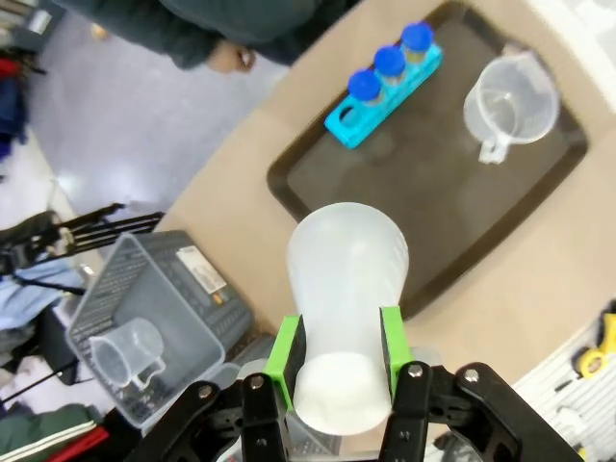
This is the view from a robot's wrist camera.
Input: Which of the flask located at (346, 279) and the spot at pixel (229, 231) is at the greater distance from the camera?
A) the flask located at (346, 279)
B) the spot at pixel (229, 231)
Output: B
Input: Find the distance between the spot at pixel (120, 191) and the flask located at (346, 279).
A) 108.2 centimeters
B) 188.0 centimeters
Output: B
Input: I'd like the distance from the camera to the spot at pixel (246, 197).
A) 17.6 centimeters
B) 52.3 centimeters
C) 30.3 centimeters
D) 10.2 centimeters
Output: B
Input: If I drew a straight line from the spot at pixel (123, 123) to the spot at pixel (469, 17), how long would it be?
A) 84.7 centimeters
B) 178.7 centimeters
C) 376.9 centimeters
D) 795.1 centimeters
Output: B
Input: Q: distance between the spot at pixel (246, 197) and the spot at pixel (95, 357)?
A) 18.5 centimeters
B) 40.2 centimeters
Output: B
Input: Which has the lower depth value, the spot at pixel (120, 191) or the spot at pixel (95, 357)?
A) the spot at pixel (95, 357)
B) the spot at pixel (120, 191)
Output: A
Input: Please report the distance between the lens and the spot at pixel (42, 200).
A) 395.4 centimeters
B) 191.1 centimeters
C) 132.9 centimeters
D) 274.9 centimeters
Output: B
